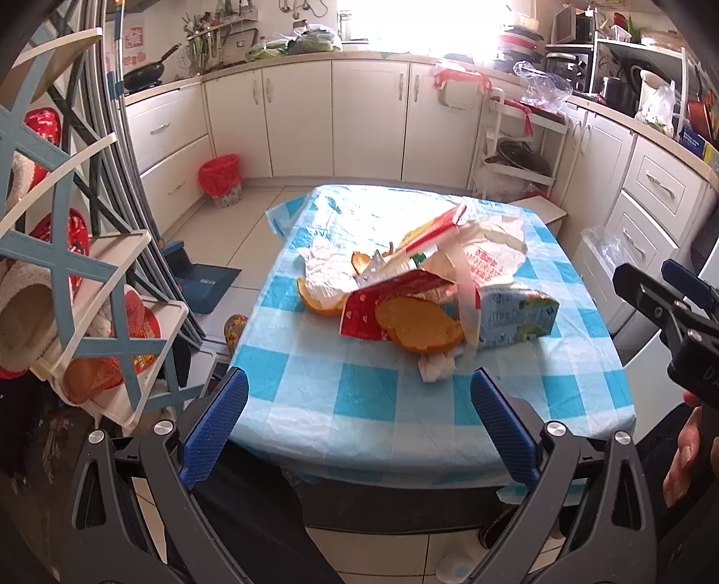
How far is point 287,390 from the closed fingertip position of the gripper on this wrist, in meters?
0.14

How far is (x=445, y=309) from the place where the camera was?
0.29m

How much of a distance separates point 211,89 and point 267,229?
912 millimetres

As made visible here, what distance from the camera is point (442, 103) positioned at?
1.03 m

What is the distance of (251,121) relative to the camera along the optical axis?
3.925 feet

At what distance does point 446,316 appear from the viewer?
275 millimetres

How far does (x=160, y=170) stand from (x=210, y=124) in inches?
18.69

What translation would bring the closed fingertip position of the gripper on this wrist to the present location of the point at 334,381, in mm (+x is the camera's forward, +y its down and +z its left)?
(122, 50, 22)

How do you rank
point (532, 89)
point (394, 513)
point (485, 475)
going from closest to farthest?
1. point (485, 475)
2. point (394, 513)
3. point (532, 89)

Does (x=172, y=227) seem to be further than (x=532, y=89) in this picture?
Yes

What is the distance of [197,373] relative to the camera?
500mm

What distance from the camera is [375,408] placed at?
0.764 ft

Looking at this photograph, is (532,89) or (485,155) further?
(485,155)

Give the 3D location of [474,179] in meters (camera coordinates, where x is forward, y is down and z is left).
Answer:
(1.225, -0.564, -0.586)

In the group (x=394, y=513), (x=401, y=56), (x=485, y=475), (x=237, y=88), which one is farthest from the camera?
(x=237, y=88)

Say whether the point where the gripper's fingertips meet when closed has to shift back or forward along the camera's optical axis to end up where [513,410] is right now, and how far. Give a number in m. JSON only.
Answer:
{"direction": "back", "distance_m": 0.054}

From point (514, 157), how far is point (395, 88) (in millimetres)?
640

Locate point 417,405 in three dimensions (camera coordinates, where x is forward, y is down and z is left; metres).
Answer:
(0.234, 0.104, -0.054)

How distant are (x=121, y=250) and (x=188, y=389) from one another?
28.4 centimetres

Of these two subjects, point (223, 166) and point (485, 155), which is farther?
point (223, 166)

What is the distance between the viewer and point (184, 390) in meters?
0.41

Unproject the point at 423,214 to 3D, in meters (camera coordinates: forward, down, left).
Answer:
(0.475, -0.139, -0.118)

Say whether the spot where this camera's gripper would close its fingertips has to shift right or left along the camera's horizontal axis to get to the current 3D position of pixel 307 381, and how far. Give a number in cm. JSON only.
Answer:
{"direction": "left", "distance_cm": 4.8}

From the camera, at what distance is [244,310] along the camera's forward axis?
33.93 inches

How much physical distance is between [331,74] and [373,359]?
1.33 metres

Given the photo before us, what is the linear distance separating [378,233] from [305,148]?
1.15 metres

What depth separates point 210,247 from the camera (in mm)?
1107
